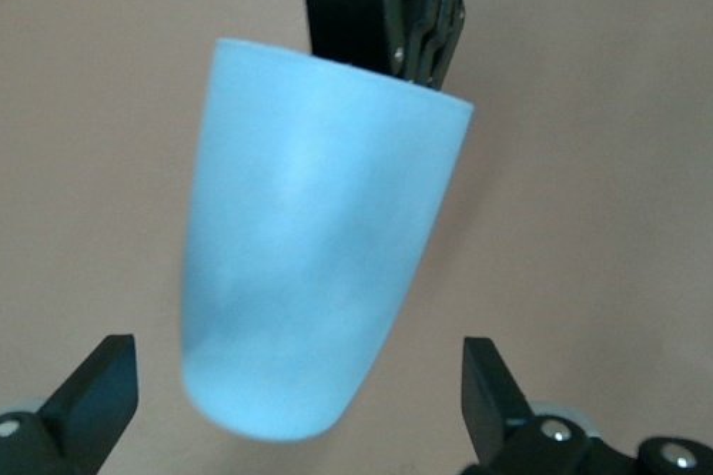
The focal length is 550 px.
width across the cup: 2.9 inches.
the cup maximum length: 4.6 inches.
